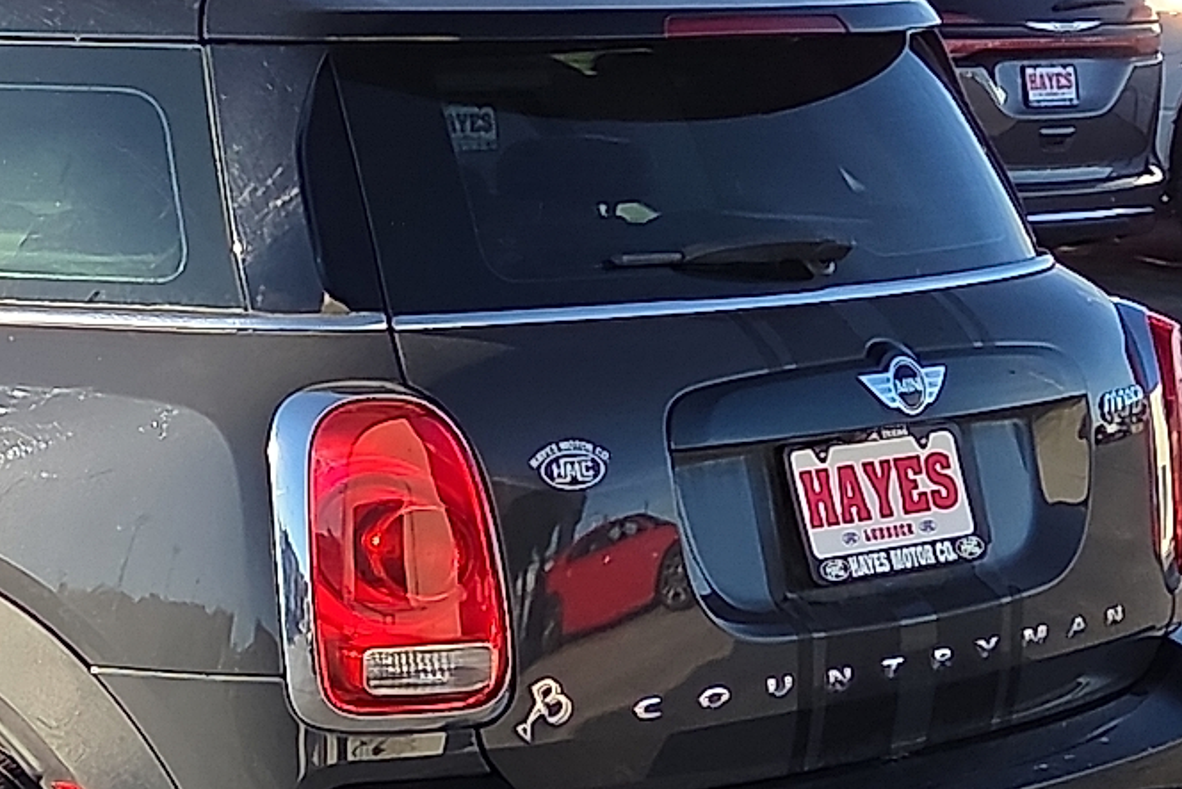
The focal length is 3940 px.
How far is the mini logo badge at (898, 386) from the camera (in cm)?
429.3
